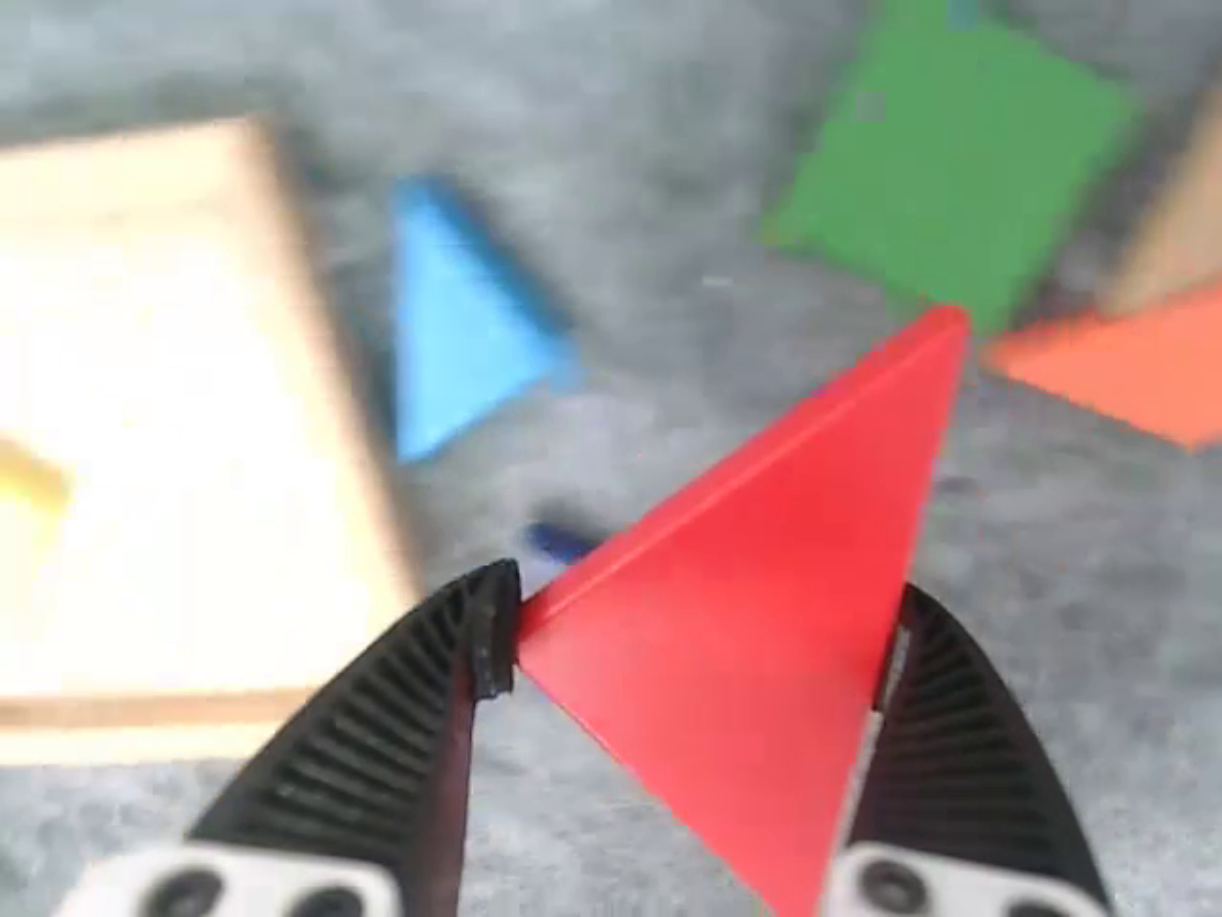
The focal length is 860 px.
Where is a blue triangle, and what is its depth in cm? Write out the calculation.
Location: (478, 339)
Opposite edges: (395, 321), (548, 318)
Apparent size = sqrt((548 - 395)^2 + (321 - 318)^2) = 153 px
True size ≈ 2.5 cm
Distance = focal length * true size / apparent size = 860 * 2.5 / 153 = 14.1 cm
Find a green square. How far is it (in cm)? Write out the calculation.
Location: (948, 170)
Opposite edges: (832, 102), (1066, 228)
Apparent size = sqrt((1066 - 832)^2 + (228 - 102)^2) = 266 px
True size ≈ 4.1 cm
Distance = focal length * true size / apparent size = 860 * 4.1 / 266 = 13.3 cm
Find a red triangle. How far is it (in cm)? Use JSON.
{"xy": [715, 640], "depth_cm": 12.0}
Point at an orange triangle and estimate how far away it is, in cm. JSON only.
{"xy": [1148, 367], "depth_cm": 13.7}
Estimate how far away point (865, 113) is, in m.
0.123
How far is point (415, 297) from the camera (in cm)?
13.8
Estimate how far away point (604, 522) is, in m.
0.167
